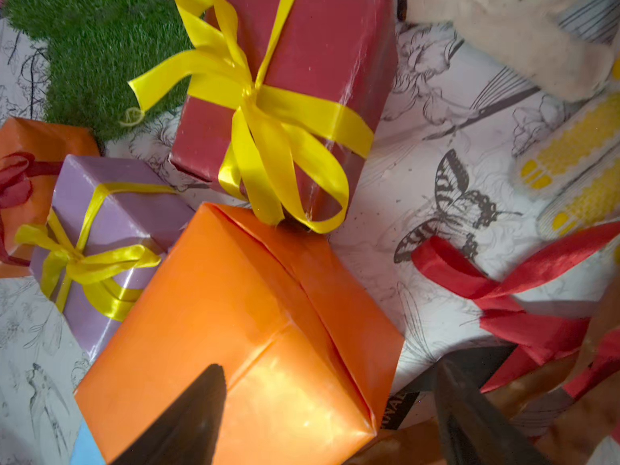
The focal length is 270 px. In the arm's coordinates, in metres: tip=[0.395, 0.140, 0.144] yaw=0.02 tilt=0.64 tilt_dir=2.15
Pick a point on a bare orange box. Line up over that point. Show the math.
Bare orange box: pixel (253, 302)
Going straight down, the gripper lands at: (390, 303)
Offset right in the picture: about -0.052 m
Offset up in the picture: about 0.017 m
Picture right, in the arm's axes = (cos(yaw), sin(yaw)) = (cos(0.02), sin(0.02)) = (1.000, 0.020)
Picture up, in the arm's axes = (-sin(yaw), cos(yaw)) = (-0.020, 1.000)
Move = offset right * picture right + offset up * picture up = -0.052 * (1.000, 0.020) + 0.017 * (-0.020, 1.000) = (-0.052, 0.016) m
New position = tip + move = (0.395, 0.140) + (-0.052, 0.016) = (0.343, 0.156) m
Length of the move = sqrt((-0.052)^2 + 0.016^2) = 0.054 m
Already lined up (within 0.02 m)? 0.054 >= 0.02, so no
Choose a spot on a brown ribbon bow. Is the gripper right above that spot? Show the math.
Brown ribbon bow: pixel (7, 172)
Going straight down, the gripper lands at: (390, 303)
Offset right in the picture: about -0.374 m
Offset up in the picture: about 0.112 m
Picture right, in the arm's axes = (cos(yaw), sin(yaw)) = (cos(0.02), sin(0.02)) = (1.000, 0.020)
Picture up, in the arm's axes = (-sin(yaw), cos(yaw)) = (-0.020, 1.000)
Move = offset right * picture right + offset up * picture up = -0.374 * (1.000, 0.020) + 0.112 * (-0.020, 1.000) = (-0.376, 0.105) m
New position = tip + move = (0.395, 0.140) + (-0.376, 0.105) = (0.019, 0.245) m
Length of the move = sqrt((-0.376)^2 + 0.105^2) = 0.390 m
Lined up (within 0.02 m)? 0.390 >= 0.02, so no
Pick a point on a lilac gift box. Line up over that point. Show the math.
Lilac gift box: pixel (138, 218)
Going straight down, the gripper lands at: (390, 303)
Offset right in the picture: about -0.196 m
Offset up in the picture: about 0.065 m
Picture right, in the arm's axes = (cos(yaw), sin(yaw)) = (cos(0.02), sin(0.02)) = (1.000, 0.020)
Picture up, in the arm's axes = (-sin(yaw), cos(yaw)) = (-0.020, 1.000)
Move = offset right * picture right + offset up * picture up = -0.196 * (1.000, 0.020) + 0.065 * (-0.020, 1.000) = (-0.197, 0.061) m
New position = tip + move = (0.395, 0.140) + (-0.197, 0.061) = (0.198, 0.201) m
Length of the move = sqrt((-0.197)^2 + 0.061^2) = 0.206 m
Already lined up (within 0.02 m)? 0.206 >= 0.02, so no
